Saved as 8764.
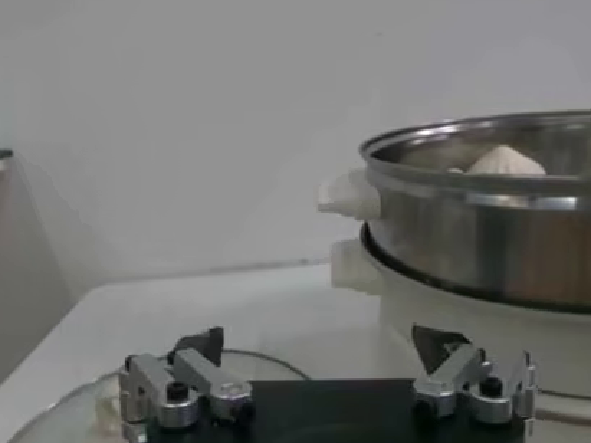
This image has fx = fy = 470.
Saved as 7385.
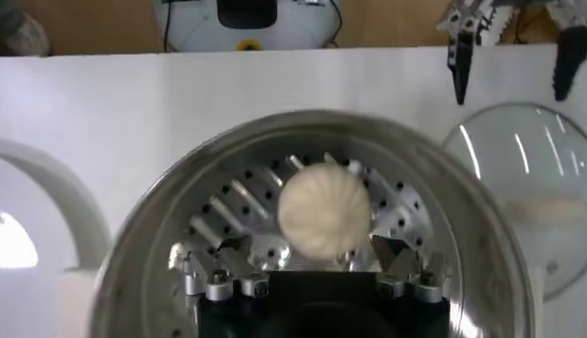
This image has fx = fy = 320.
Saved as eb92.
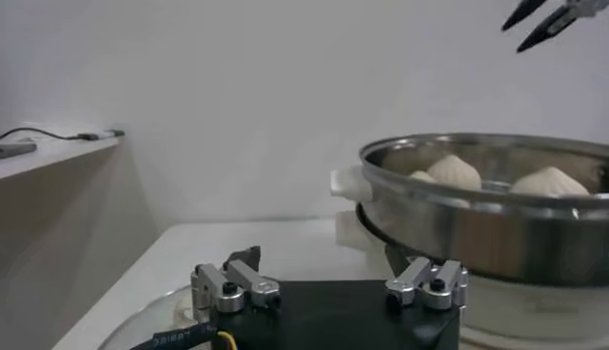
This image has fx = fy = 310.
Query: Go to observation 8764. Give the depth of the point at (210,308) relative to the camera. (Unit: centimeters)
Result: 62.3 cm
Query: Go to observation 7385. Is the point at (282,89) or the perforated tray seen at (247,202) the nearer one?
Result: the perforated tray seen at (247,202)
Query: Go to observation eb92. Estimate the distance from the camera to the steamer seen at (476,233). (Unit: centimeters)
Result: 24.7 cm
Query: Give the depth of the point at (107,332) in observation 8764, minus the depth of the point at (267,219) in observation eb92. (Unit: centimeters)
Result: -15.0 cm
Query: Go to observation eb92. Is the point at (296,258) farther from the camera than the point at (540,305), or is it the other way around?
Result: the point at (296,258)
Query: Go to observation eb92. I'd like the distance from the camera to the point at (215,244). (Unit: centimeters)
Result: 63.4 cm
